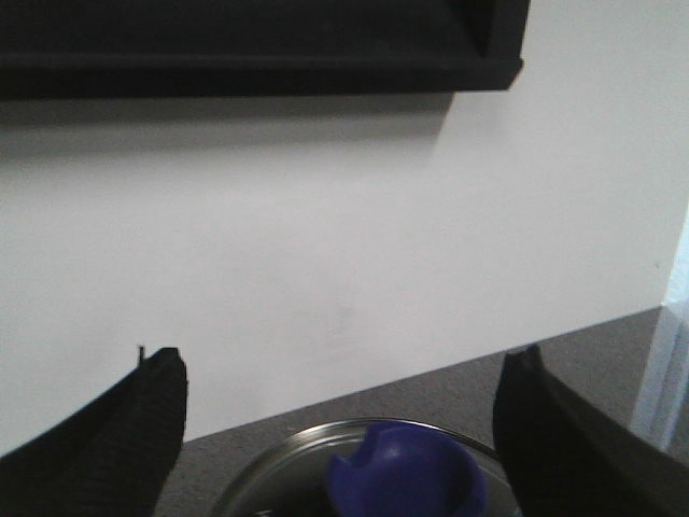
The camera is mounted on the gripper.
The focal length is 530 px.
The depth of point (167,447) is 10 centimeters.
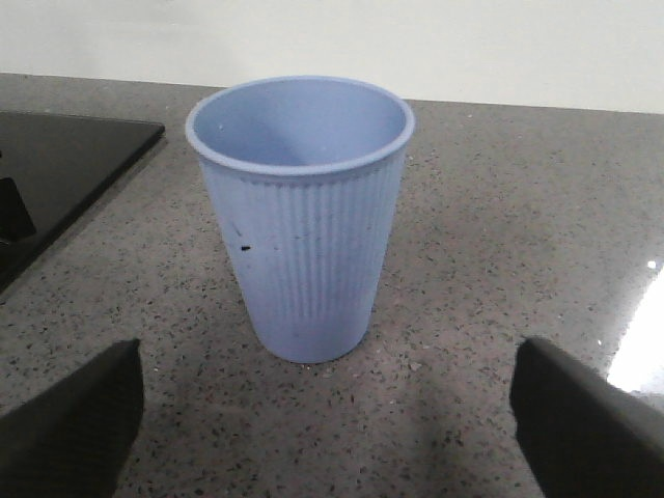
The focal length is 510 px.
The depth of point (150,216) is 33 centimeters.
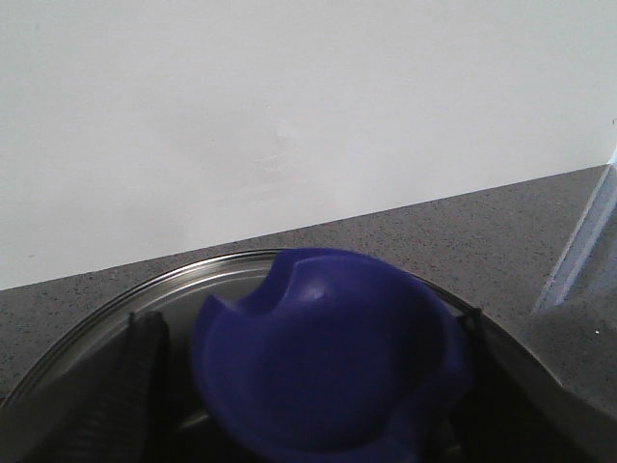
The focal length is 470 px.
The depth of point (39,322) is 33 centimeters.
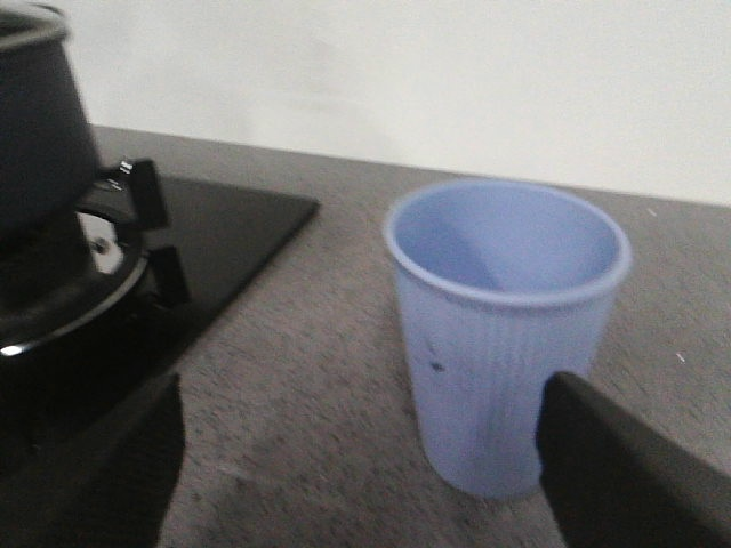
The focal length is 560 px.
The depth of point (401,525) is 22 centimeters.
